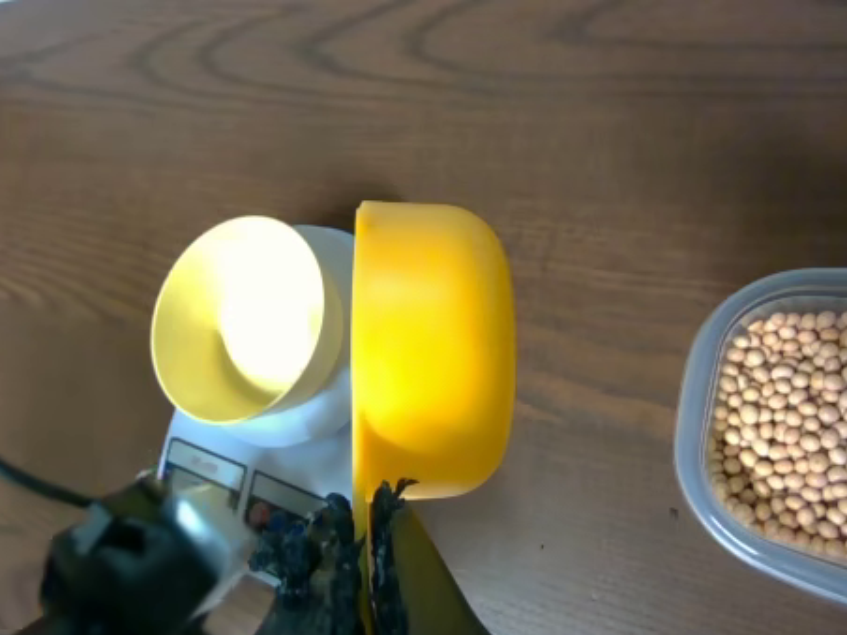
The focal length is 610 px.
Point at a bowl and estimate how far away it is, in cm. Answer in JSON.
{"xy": [246, 338], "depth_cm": 38.2}
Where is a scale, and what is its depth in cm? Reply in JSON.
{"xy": [274, 457], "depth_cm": 37.4}
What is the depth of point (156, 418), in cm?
45.5
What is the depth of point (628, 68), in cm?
35.9
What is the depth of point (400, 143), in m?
0.42
